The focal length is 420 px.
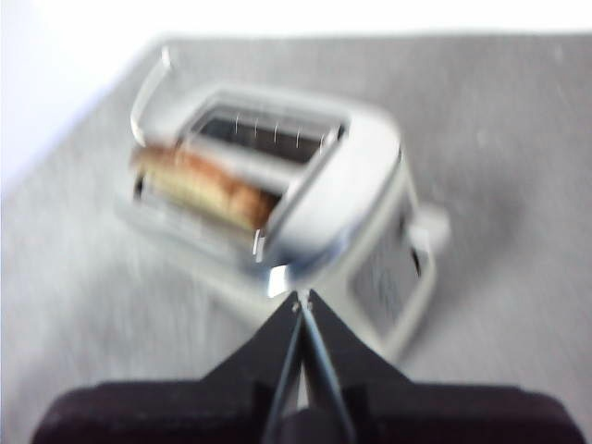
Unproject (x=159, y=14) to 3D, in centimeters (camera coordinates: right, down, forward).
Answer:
(-32.8, -47.1, 95.6)

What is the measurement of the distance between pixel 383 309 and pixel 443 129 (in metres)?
0.287

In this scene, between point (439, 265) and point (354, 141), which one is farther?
point (439, 265)

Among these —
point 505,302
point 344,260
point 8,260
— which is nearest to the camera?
point 344,260

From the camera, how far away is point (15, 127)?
840 millimetres

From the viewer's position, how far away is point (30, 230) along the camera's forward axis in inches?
28.69

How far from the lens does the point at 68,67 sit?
0.867m

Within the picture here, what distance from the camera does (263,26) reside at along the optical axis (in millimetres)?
820

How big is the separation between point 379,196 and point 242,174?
0.351ft

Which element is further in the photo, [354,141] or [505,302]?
[505,302]

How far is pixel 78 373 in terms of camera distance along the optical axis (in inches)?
19.62

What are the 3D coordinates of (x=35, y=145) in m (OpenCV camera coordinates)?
(-0.561, -0.157, 0.878)

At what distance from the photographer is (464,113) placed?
509 mm

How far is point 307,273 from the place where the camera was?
0.802 ft

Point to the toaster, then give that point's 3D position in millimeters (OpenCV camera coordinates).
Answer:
(351, 213), at (29, -4, 253)

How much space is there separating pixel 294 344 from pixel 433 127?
470 millimetres

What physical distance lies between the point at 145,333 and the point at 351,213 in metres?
0.353

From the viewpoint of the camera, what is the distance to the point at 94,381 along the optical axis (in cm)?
48.2
